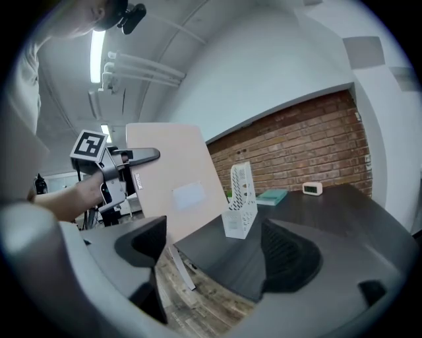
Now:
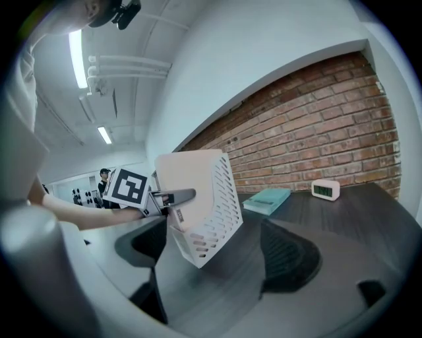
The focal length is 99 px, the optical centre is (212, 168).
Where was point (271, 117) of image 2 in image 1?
[274, 136]
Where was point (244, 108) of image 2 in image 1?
[253, 127]
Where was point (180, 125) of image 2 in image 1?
hidden
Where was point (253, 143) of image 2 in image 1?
[259, 155]
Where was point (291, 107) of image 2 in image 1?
[290, 130]
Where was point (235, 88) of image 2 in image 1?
[249, 112]
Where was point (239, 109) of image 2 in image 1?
[249, 127]
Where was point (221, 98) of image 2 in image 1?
[237, 118]
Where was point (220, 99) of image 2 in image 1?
[236, 118]
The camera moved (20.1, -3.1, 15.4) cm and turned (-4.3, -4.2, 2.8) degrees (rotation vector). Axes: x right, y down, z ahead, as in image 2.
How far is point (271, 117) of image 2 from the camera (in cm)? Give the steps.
In image 1: (274, 136)
Lens distortion: too large to triangulate
Estimated depth ~ 53.2 cm
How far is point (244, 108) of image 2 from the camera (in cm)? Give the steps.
In image 1: (253, 127)
Lens distortion: too large to triangulate
Estimated depth ~ 65.0 cm
